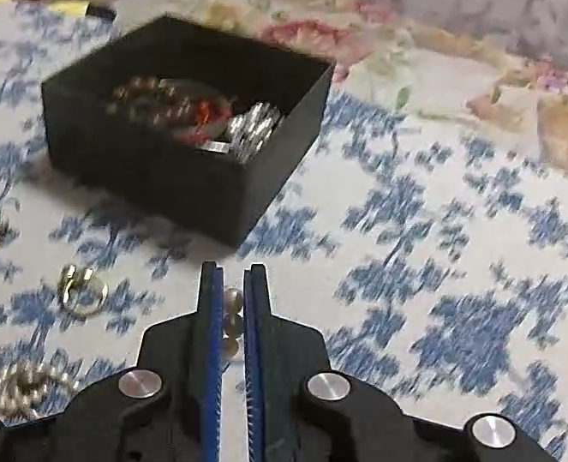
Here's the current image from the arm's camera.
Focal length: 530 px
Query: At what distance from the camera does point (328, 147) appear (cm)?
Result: Approximately 34.9 centimeters
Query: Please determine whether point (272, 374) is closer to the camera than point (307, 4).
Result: Yes
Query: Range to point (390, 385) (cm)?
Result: Approximately 22.5 centimeters
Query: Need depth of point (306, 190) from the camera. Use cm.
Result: Approximately 31.4 centimeters
